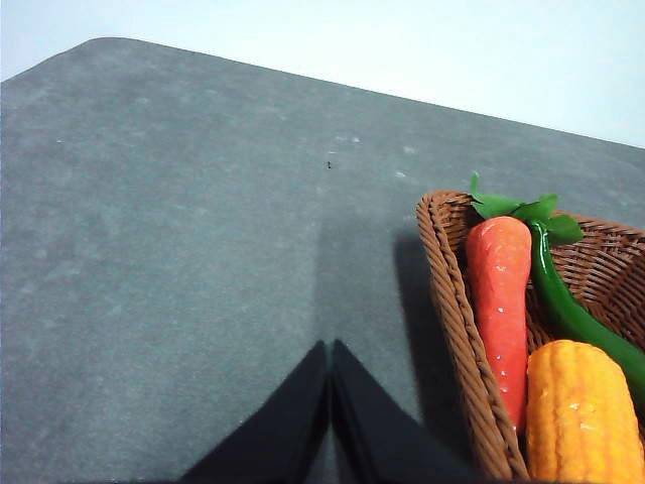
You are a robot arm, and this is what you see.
(1) Depth-wise, the orange-yellow vegetable near (585, 413) or the point at (528, 89): which comes first? Tell me briefly.
Solution: That would be the orange-yellow vegetable near (585, 413).
(2) What depth would a depth sensor at the camera report for the dark brown wicker basket near (454, 313)? Roughly is fine. Tell me briefly.
Solution: I'd estimate 226 millimetres.
(3) quick q: the point at (623, 296) farther from cam than the point at (396, 158)?
Solution: no
(4) So how far away from us is the point at (498, 192) in this picture? Roughly is fine. Tell me briefly.
Solution: Looks like 509 millimetres.
(5) What's the camera's distance to the point at (135, 205)? Roughly is fine. Tell me briefly.
Solution: It's about 351 millimetres away.
(6) What is the direct line distance between the dark brown wicker basket near (454, 313) and the orange-yellow vegetable near (585, 413)? Roughly is fine. Tell me briefly.
Solution: Estimated: 68 millimetres.
